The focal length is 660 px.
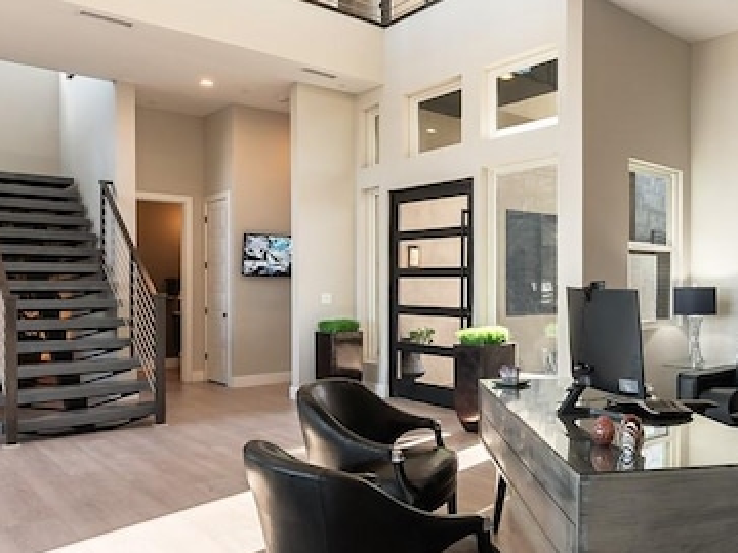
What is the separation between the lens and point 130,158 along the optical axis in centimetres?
815

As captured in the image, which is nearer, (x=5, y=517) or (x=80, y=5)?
(x=5, y=517)

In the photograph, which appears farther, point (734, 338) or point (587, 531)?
point (734, 338)

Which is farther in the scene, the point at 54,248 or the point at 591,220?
the point at 54,248

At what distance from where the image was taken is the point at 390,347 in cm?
782

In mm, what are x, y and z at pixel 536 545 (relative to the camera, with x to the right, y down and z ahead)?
(624, 1004, 2386)

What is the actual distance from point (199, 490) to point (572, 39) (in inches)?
173

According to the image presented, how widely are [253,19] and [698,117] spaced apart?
4.47m

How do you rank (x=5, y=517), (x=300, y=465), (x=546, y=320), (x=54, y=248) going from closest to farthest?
(x=300, y=465) → (x=5, y=517) → (x=546, y=320) → (x=54, y=248)

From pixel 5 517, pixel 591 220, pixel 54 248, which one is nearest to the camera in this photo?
pixel 5 517

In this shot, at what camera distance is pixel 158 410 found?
21.0ft

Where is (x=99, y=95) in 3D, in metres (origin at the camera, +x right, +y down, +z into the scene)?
(-3.33, -2.25, 8.72)

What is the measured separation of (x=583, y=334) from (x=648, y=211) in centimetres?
375

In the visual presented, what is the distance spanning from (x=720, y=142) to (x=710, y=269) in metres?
1.19

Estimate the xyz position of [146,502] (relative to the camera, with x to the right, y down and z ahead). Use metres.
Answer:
(-1.37, 1.41, 4.20)

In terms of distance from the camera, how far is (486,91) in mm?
6772

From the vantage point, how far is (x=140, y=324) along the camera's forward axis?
701 cm

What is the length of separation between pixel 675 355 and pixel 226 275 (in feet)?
18.6

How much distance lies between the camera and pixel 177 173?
9.52 m

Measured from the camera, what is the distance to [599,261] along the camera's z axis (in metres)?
5.32

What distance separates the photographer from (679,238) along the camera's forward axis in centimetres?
617

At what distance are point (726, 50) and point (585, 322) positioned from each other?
15.4 feet

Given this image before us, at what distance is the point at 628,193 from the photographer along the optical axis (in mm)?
5596
